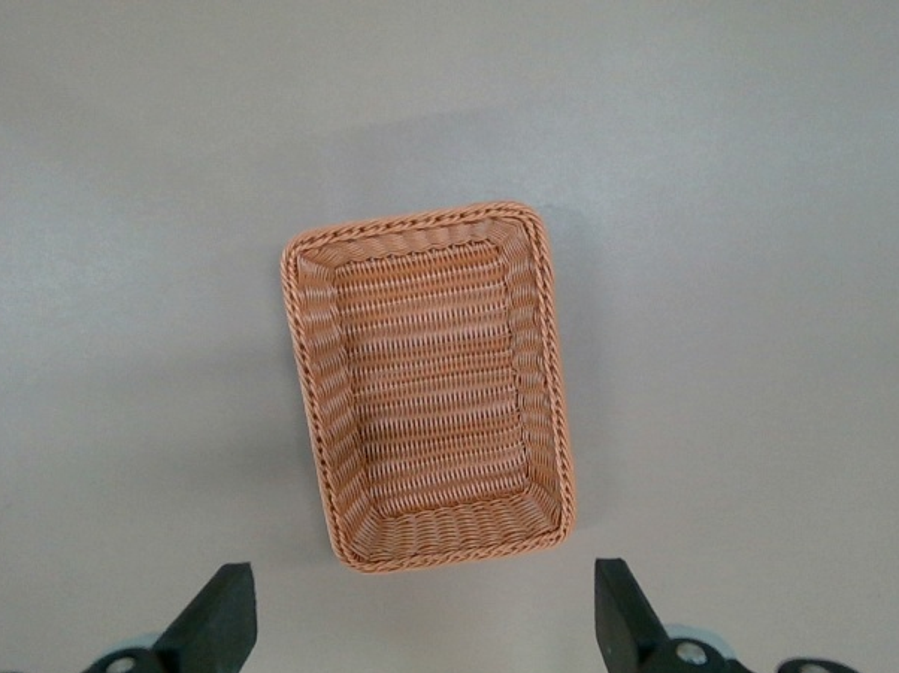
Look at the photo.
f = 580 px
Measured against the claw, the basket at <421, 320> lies left.
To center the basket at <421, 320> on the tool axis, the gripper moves 0.028 m left and 0.051 m up.
